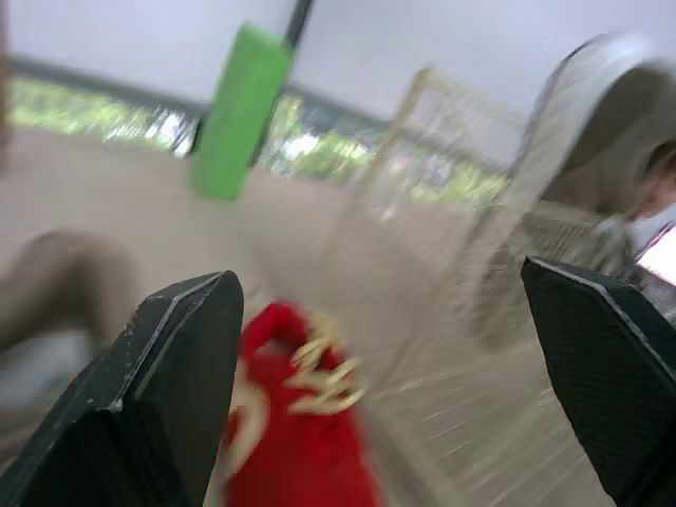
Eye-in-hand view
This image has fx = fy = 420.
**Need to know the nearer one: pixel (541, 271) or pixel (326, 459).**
pixel (541, 271)

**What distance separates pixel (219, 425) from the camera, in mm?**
80 millimetres

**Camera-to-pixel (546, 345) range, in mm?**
89 millimetres

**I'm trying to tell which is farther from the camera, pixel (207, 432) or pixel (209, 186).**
pixel (209, 186)

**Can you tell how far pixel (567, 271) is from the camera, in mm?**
84 millimetres

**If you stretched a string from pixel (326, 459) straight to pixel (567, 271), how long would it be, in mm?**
177 millimetres

